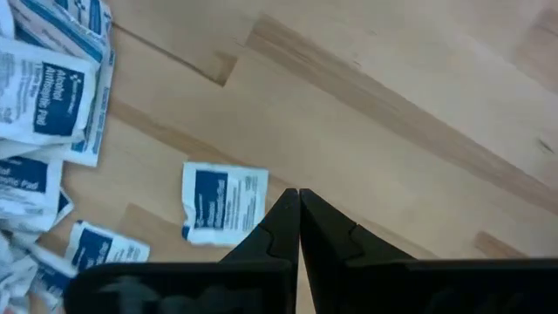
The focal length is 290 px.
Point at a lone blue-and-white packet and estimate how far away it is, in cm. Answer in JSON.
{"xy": [223, 202], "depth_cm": 17.2}
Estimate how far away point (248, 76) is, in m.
0.153
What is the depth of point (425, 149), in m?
0.168
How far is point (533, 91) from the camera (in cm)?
16.1
